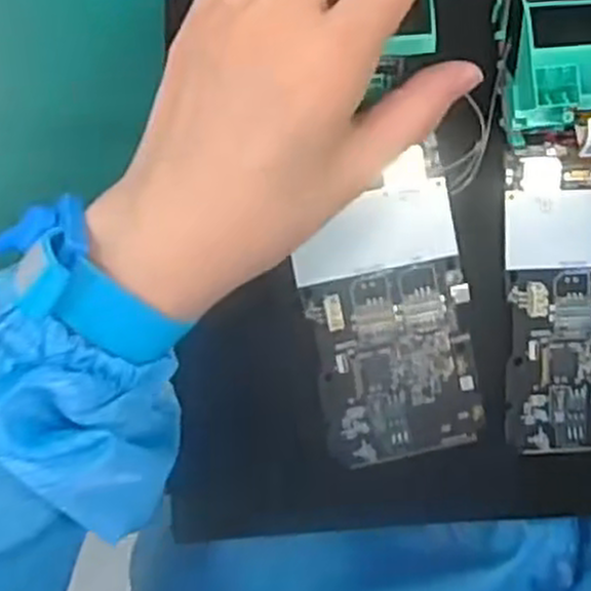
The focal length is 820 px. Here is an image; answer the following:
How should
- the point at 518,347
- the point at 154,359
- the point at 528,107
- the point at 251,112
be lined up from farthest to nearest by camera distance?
the point at 518,347 → the point at 528,107 → the point at 154,359 → the point at 251,112

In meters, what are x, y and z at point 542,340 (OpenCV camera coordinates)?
(0.104, 0.018, 0.345)

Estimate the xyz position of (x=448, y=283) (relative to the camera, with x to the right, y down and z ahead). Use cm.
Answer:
(6.4, -0.5, 33.8)

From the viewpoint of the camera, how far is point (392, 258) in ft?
1.099

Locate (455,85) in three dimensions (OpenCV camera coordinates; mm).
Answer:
(58, -76, 286)

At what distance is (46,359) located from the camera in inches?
10.43

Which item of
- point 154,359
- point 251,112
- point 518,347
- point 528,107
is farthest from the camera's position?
point 518,347

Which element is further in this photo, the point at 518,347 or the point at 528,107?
the point at 518,347

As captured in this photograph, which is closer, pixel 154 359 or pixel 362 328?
pixel 154 359

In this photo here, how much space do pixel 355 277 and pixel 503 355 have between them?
72mm

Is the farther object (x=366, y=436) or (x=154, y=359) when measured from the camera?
(x=366, y=436)

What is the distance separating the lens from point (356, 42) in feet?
0.815

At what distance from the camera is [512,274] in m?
0.341

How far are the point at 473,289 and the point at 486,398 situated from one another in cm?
4.6

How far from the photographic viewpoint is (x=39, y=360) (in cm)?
26.4

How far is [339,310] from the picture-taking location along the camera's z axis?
33.5 cm

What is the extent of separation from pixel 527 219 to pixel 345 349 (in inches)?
3.67

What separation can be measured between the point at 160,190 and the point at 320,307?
99 mm

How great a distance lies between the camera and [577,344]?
0.346 metres

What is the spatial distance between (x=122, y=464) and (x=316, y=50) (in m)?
0.150

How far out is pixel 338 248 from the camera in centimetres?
33.4

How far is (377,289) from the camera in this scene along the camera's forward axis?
336mm

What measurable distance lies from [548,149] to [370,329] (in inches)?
4.14
